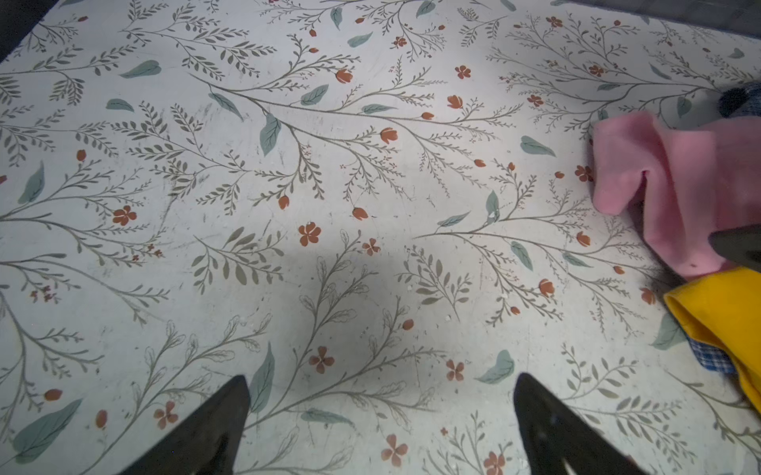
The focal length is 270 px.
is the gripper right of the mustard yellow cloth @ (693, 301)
no
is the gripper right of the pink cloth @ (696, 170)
no
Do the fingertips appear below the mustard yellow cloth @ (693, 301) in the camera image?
Yes.
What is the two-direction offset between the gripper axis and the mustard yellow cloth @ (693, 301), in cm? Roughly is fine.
It's 21 cm to the right and 3 cm down.
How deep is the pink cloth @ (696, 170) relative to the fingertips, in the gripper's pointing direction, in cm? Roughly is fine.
About 11 cm, forward only.
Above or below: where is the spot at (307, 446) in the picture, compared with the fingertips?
In the picture, the spot at (307, 446) is below the fingertips.
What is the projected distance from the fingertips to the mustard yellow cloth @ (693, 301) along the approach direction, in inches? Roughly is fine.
Close to 3 in.
